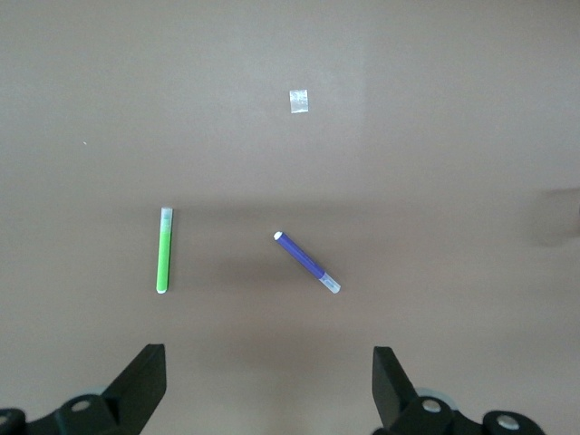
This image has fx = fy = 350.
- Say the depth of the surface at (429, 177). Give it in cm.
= 51.6
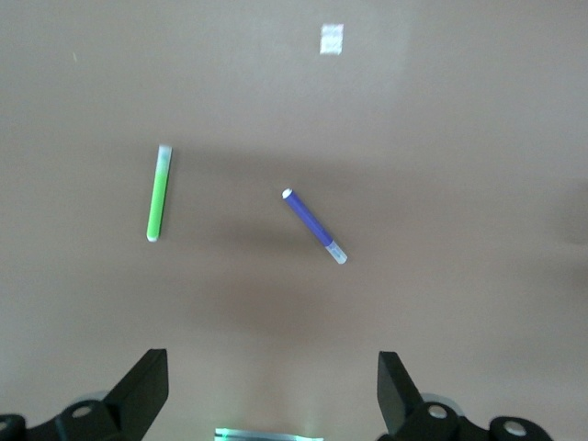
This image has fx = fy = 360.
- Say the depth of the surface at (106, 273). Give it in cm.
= 51.7
